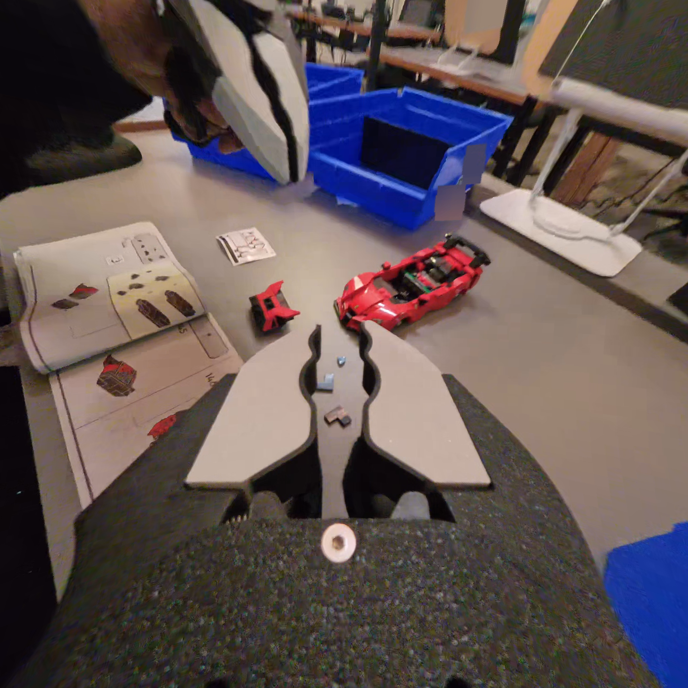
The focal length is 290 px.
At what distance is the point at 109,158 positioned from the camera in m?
0.426

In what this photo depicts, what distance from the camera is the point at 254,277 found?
0.324m

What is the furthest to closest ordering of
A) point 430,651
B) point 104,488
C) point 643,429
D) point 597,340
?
point 597,340, point 643,429, point 104,488, point 430,651

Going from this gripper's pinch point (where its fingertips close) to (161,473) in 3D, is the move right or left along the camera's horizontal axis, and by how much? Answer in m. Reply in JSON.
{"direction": "left", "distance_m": 0.039}

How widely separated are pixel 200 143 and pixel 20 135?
0.386ft

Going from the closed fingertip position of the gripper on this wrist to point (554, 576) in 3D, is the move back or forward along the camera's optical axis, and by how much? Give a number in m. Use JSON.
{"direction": "back", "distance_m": 0.095}

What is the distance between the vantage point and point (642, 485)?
0.729 feet

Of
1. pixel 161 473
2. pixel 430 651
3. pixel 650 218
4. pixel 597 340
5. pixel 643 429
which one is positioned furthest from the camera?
pixel 650 218

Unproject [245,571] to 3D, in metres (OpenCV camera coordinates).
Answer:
(-0.016, 0.037, 0.046)

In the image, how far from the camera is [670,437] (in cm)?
25.2

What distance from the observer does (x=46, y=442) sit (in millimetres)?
196

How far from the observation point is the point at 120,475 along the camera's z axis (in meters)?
0.065

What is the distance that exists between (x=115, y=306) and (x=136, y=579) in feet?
0.844

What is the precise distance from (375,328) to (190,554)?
92mm

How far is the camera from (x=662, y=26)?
1.018ft

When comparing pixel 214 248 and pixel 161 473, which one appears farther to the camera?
pixel 214 248

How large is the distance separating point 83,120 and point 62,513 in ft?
0.890

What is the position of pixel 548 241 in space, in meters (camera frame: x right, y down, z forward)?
(0.310, -0.156, 0.439)

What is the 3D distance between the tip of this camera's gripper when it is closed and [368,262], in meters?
0.242

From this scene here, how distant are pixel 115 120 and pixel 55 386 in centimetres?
21.1

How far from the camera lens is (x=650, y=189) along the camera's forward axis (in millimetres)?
2579

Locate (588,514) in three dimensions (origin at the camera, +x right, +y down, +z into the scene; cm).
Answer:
(17.4, 12.1, 20.5)

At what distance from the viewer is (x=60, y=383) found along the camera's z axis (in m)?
0.220

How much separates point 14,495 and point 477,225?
569 mm

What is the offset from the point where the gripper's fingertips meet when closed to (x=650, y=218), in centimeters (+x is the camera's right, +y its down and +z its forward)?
(234.6, -95.3, 206.6)

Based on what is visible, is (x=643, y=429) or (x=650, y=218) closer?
(x=643, y=429)
